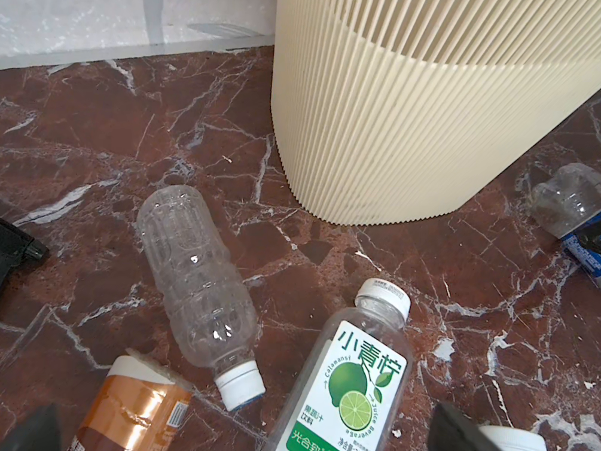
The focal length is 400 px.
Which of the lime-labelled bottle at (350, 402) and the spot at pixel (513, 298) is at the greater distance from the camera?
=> the spot at pixel (513, 298)
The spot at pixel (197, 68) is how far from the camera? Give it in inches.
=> 18.1 in
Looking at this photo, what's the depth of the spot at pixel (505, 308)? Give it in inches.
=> 15.5 in
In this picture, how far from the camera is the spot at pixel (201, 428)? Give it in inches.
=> 11.9 in
